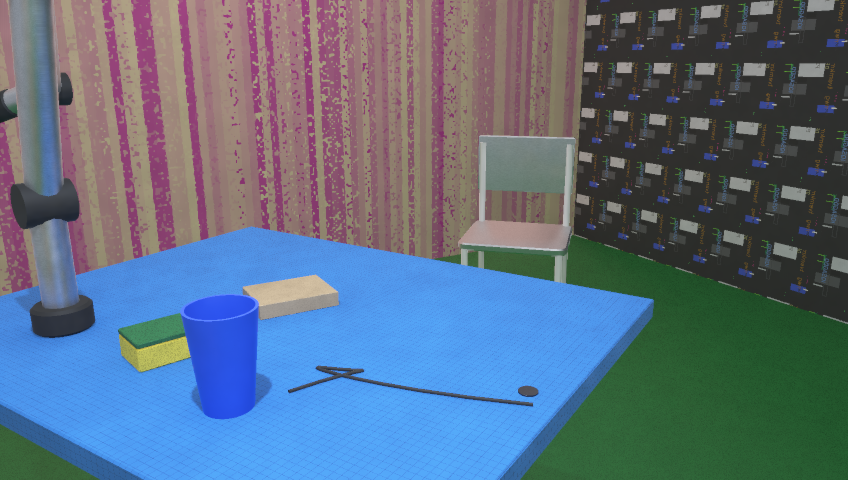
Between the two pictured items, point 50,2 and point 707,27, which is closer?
point 50,2

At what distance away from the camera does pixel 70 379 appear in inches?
29.13

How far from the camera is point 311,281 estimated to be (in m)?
0.995

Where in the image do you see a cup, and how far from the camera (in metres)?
[223, 352], 0.631 metres

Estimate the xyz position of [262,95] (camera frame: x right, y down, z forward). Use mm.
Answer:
(-808, -723, 3320)

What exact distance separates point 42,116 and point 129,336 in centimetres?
27.6

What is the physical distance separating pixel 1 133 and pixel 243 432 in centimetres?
279.2

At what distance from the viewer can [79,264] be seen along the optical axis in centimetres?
308.2

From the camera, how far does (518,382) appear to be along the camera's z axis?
2.389 feet

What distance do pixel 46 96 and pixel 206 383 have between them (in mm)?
400

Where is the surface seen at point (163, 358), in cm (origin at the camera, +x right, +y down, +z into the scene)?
(-30.1, 13.7, 76.7)

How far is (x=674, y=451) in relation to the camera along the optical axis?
6.766ft

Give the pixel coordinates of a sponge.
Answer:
(154, 343)

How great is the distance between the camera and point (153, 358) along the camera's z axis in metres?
0.759

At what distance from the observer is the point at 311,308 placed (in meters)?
0.937

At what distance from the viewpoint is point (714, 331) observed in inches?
116.58

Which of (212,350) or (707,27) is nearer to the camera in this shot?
(212,350)

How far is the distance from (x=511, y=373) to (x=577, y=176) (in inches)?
152.72

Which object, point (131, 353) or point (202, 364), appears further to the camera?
point (131, 353)
